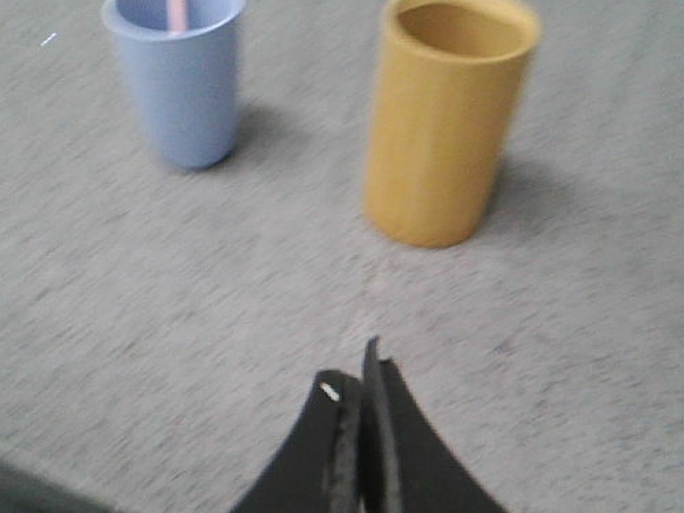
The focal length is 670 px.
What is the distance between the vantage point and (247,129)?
1.629 ft

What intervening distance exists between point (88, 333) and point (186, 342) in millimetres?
52

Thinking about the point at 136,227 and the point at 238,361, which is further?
the point at 136,227

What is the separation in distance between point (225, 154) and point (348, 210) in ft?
0.324

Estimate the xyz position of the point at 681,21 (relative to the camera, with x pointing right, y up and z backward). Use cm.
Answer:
(32.3, 22.4, -63.9)

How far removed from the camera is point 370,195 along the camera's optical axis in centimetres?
41.8

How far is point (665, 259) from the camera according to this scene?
1.381 ft

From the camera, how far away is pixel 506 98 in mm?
346

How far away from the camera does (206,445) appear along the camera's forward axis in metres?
0.324

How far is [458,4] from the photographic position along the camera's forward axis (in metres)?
0.378

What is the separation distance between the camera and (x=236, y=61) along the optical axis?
16.45 inches

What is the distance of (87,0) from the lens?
2.046 ft

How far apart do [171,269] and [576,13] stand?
0.470 m

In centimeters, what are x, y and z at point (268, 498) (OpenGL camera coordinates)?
(-0.8, -2.7, -7.6)

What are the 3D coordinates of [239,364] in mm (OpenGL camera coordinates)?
(-53, -56, -356)

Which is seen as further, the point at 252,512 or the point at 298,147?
the point at 298,147

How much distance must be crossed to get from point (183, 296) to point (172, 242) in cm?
4.5

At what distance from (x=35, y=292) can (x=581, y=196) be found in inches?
13.74

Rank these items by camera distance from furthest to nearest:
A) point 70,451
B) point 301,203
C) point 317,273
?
point 301,203 → point 317,273 → point 70,451

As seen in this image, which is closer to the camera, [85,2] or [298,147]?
[298,147]

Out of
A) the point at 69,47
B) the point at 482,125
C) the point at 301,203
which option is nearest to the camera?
the point at 482,125

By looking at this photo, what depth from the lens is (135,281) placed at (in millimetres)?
392

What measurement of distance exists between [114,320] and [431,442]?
0.316 meters
